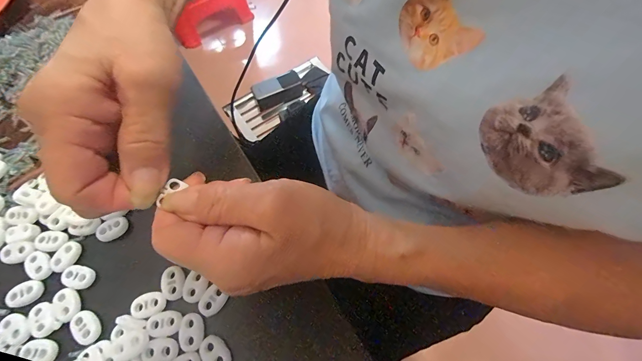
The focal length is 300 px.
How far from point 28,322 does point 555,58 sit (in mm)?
338

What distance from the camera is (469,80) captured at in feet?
0.525

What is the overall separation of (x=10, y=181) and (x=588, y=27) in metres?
0.382

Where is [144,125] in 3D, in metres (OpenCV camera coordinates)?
(-0.086, -0.027, 0.143)

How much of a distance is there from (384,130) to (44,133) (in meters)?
0.214

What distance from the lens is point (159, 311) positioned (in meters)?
0.194

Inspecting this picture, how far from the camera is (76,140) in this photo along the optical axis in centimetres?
13.1

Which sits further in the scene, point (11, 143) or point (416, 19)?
point (11, 143)

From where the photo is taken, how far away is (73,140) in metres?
0.130

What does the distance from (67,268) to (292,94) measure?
2.263ft

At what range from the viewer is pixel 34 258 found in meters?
0.211

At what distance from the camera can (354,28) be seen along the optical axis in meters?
0.211

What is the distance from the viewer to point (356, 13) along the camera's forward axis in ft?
0.668

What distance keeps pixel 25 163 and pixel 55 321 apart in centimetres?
13.6

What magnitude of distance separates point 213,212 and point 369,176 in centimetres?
17.5

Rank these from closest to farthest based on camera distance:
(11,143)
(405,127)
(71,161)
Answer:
(71,161) < (405,127) < (11,143)

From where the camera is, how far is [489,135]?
0.161 metres

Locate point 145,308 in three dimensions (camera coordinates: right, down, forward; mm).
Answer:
(-117, 86, 193)

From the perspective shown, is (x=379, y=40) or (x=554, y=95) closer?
(x=554, y=95)

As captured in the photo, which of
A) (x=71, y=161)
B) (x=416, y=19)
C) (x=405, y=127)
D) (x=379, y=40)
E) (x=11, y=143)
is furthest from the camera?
(x=11, y=143)

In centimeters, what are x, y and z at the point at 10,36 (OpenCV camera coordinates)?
(-31.6, -14.7, 29.6)

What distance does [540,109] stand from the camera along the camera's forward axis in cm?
14.1

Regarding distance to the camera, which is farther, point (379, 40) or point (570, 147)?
point (379, 40)
